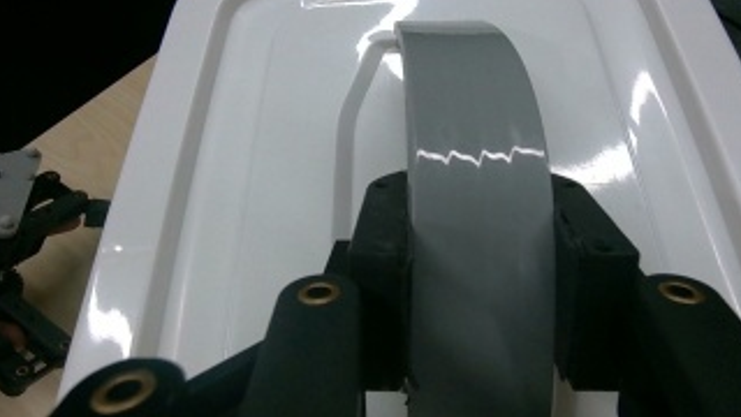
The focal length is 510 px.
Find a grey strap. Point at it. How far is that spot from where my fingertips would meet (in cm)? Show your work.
Where the fingertips would meet: at (467, 207), depth ≈ 11.2 cm
Grey strap: at (480, 209), depth ≈ 7.9 cm
Ahead = object depth − fingertip depth = 7.9 − 11.2 = -3.3 cm
Right of the fingertips ≈ 0.0 cm
Down from the fingertips ≈ -0.2 cm
Distance = √(ahead² + right² + down²) = √((-3.3)² + 0.0² + (-0.2)²) = 3.3 cm
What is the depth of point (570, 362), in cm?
7.5
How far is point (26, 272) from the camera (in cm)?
35.7
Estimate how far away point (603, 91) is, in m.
0.143
